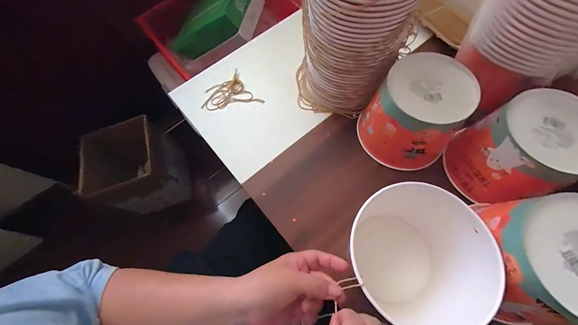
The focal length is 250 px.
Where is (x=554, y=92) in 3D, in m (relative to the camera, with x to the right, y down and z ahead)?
(0.378, -0.099, 0.356)

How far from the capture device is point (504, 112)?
1.169ft

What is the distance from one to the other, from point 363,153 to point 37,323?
46.8 centimetres

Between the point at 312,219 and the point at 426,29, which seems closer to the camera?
the point at 312,219

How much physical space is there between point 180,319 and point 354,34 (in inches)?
16.88

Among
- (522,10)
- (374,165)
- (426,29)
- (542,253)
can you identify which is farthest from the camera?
(426,29)

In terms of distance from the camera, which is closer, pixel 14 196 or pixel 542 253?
pixel 542 253

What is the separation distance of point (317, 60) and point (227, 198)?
34.48 inches

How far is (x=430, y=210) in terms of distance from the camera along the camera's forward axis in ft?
1.116

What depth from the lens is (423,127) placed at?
36.8 centimetres

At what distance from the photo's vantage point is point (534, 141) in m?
0.341

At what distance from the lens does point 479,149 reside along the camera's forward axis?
38.7 centimetres

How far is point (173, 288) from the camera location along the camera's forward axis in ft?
0.960

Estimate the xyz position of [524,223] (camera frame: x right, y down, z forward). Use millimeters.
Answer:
(258, 67, 275)

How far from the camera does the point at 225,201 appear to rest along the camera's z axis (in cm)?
117.4

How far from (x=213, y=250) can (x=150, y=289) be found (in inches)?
10.45

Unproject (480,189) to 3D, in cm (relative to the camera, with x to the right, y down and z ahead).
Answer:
(30.9, 4.3, 40.5)

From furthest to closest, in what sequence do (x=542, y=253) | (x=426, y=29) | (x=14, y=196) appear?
1. (x=14, y=196)
2. (x=426, y=29)
3. (x=542, y=253)

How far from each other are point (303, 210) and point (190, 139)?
0.757 meters

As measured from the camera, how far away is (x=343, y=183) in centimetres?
46.2

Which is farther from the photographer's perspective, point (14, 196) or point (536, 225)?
point (14, 196)

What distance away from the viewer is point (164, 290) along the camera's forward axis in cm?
29.1

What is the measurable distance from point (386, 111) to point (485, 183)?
0.632ft
